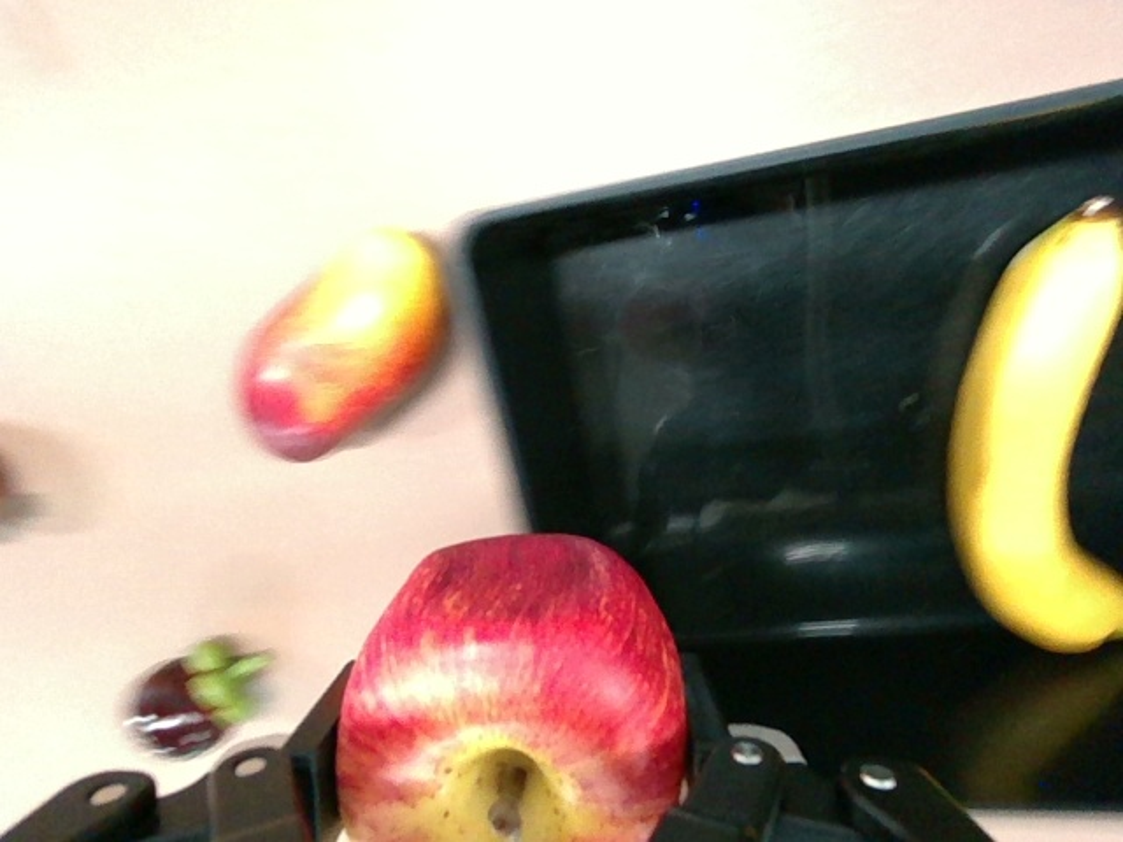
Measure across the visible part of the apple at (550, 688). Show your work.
True span ≈ 6.2 cm
Endpoints: (346, 688), (683, 688)
Apparent span = 683 - 346 = 337 px
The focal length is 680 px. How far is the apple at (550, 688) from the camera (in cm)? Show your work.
Depth = focal length * true span / apparent span = 680 * 6.2 / 337 = 12.5 cm
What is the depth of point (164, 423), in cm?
37.1
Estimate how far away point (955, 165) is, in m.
0.26
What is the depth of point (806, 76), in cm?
25.7
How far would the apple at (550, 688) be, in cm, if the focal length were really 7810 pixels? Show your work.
Depth = focal length * true span / apparent span = 7810 * 6.2 / 337 = 143.7 cm
